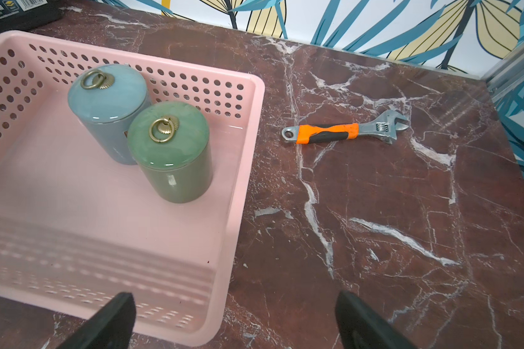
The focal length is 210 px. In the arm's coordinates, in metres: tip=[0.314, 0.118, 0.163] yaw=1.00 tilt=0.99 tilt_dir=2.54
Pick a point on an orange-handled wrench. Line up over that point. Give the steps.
Orange-handled wrench: at (343, 130)
Spot straight below the gripper: (227, 308)
Gap right in the image ~ 0.166 m
Gap up in the image ~ 0.217 m
Image right, in the arm's axes = (cos(yaw), sin(yaw)) = (cos(1.00), sin(1.00)) = (0.540, 0.841)
Image up, in the arm's axes = (-sin(yaw), cos(yaw)) = (-0.841, 0.540)
Move = gap right * image right + gap up * image up = 0.166 * (0.540, 0.841) + 0.217 * (-0.841, 0.540) = (-0.093, 0.257) m
Goal = tip + move = (0.314, 0.118) + (-0.093, 0.257) = (0.221, 0.375) m
Distance to move = sqrt((-0.093)**2 + 0.257**2) = 0.273 m
Lined up before the move (within 0.02 m)? 0.273 >= 0.02, so no
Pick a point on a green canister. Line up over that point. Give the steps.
Green canister: at (169, 141)
Spot straight below the gripper: (227, 308)
Gap right in the image ~ -0.060 m
Gap up in the image ~ 0.123 m
Image right, in the arm's axes = (cos(yaw), sin(yaw)) = (cos(1.00), sin(1.00)) = (0.540, 0.841)
Image up, in the arm's axes = (-sin(yaw), cos(yaw)) = (-0.841, 0.540)
Move = gap right * image right + gap up * image up = -0.060 * (0.540, 0.841) + 0.123 * (-0.841, 0.540) = (-0.136, 0.016) m
Goal = tip + move = (0.314, 0.118) + (-0.136, 0.016) = (0.178, 0.134) m
Distance to move = sqrt((-0.136)**2 + 0.016**2) = 0.137 m
Lined up before the move (within 0.02 m)? 0.137 >= 0.02, so no
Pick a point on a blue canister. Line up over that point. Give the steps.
Blue canister: at (107, 102)
Spot straight below the gripper: (227, 308)
Gap right in the image ~ -0.130 m
Gap up in the image ~ 0.167 m
Image right, in the arm's axes = (cos(yaw), sin(yaw)) = (cos(1.00), sin(1.00)) = (0.540, 0.841)
Image up, in the arm's axes = (-sin(yaw), cos(yaw)) = (-0.841, 0.540)
Move = gap right * image right + gap up * image up = -0.130 * (0.540, 0.841) + 0.167 * (-0.841, 0.540) = (-0.211, -0.019) m
Goal = tip + move = (0.314, 0.118) + (-0.211, -0.019) = (0.103, 0.099) m
Distance to move = sqrt((-0.211)**2 + (-0.019)**2) = 0.212 m
Lined up before the move (within 0.02 m)? 0.212 >= 0.02, so no
